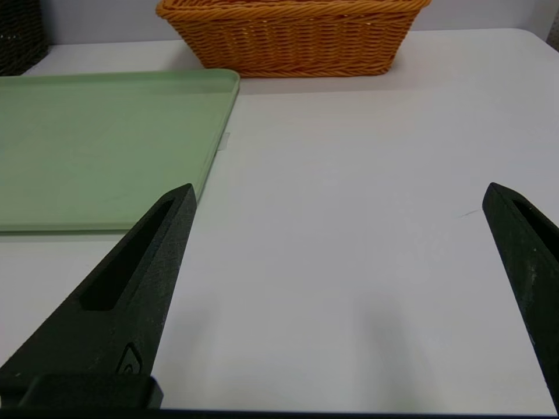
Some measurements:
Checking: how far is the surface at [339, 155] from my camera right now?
approx. 325 mm
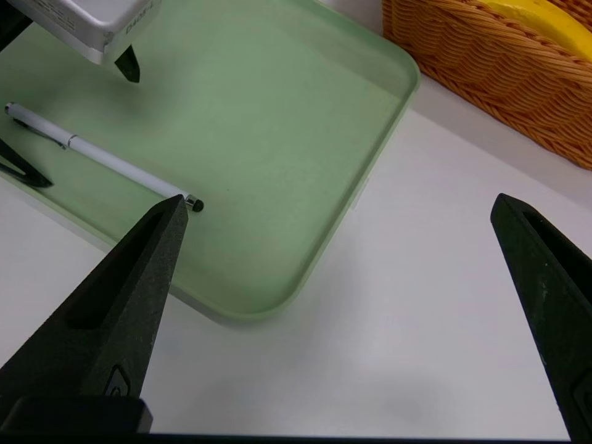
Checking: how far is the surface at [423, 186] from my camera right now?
approx. 295 mm
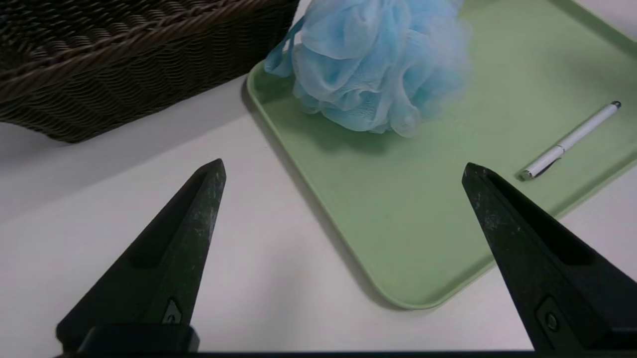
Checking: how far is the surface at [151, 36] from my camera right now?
approx. 212 mm
